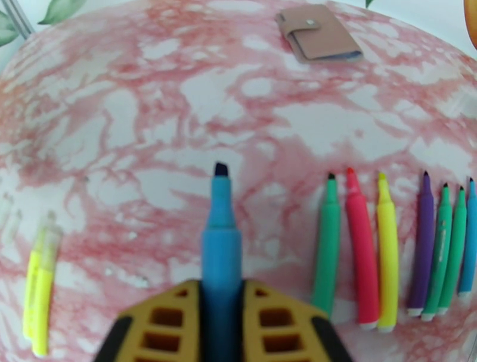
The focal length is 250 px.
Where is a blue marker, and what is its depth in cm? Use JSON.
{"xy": [220, 313], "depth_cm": 7.8}
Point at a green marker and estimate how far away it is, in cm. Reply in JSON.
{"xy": [330, 215], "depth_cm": 15.8}
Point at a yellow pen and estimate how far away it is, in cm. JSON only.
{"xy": [386, 211], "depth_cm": 15.1}
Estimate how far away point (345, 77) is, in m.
0.22
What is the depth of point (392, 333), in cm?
12.1
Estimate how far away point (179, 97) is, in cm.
22.8
